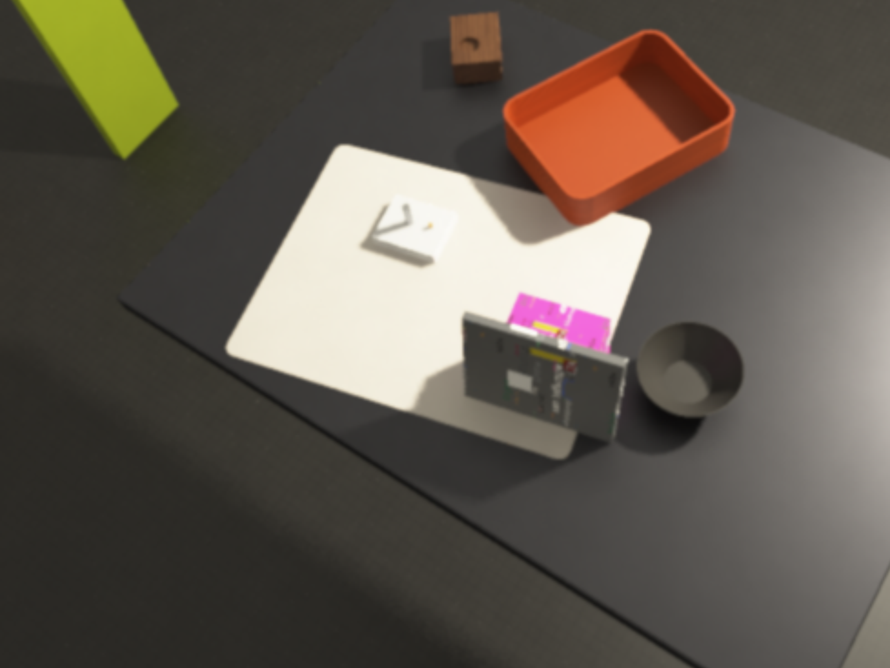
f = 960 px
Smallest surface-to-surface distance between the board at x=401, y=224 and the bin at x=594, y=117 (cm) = 10 cm
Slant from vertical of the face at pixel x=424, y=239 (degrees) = 90°
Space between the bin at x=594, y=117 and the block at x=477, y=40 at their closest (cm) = 8 cm
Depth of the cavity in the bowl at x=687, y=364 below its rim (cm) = 3 cm
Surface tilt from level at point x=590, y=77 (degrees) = 89°
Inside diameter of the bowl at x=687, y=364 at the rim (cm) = 11 cm
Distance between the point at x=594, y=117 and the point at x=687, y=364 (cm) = 35 cm
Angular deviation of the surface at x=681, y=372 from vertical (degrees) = 89°
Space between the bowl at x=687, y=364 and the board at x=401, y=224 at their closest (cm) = 26 cm
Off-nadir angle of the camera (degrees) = 30°
